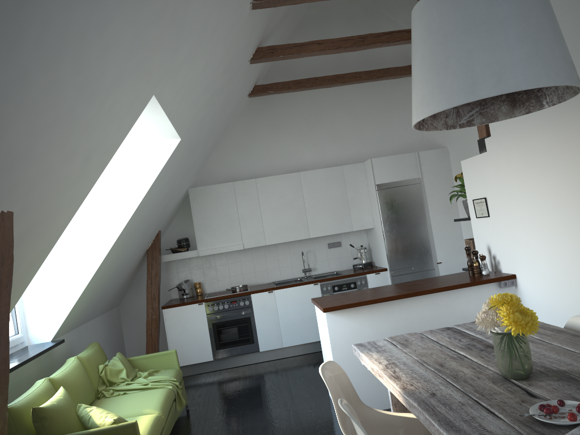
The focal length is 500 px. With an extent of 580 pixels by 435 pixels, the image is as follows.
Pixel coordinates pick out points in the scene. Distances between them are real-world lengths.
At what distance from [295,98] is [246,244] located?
2281 mm

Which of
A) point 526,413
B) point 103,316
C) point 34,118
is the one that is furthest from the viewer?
point 103,316

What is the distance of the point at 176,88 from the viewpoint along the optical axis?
11.8ft

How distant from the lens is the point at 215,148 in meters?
6.83

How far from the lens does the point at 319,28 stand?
24.2ft

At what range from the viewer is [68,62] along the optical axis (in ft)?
6.69

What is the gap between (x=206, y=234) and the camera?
6.63 m

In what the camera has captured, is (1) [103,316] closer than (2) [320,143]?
Yes

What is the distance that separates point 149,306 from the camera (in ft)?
20.9

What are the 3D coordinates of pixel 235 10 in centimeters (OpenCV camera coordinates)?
(-42, -159, 387)

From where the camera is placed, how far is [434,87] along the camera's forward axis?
204cm

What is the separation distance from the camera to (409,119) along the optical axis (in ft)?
24.4

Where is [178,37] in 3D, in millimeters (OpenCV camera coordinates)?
(-678, -1093, 3044)

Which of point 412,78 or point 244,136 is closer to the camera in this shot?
point 412,78

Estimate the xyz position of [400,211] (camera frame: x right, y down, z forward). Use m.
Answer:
(1.44, -0.08, 6.56)

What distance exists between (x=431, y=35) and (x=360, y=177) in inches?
189

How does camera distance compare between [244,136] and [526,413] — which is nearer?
[526,413]

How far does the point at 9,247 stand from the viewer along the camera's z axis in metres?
2.31

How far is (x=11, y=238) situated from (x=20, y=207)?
16 centimetres

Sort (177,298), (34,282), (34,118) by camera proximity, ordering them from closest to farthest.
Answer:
(34,118) < (34,282) < (177,298)

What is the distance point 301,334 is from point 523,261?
310 cm

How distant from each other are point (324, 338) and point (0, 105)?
3329 millimetres

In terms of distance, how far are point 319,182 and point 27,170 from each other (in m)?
4.83
